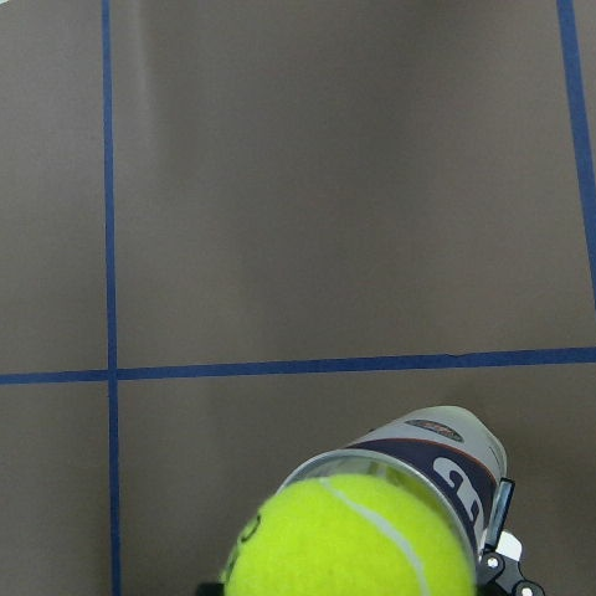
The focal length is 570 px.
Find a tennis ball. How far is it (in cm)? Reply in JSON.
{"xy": [348, 534], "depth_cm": 14.3}
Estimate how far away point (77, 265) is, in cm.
55.1
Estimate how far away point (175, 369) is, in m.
0.500
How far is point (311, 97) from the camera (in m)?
0.468
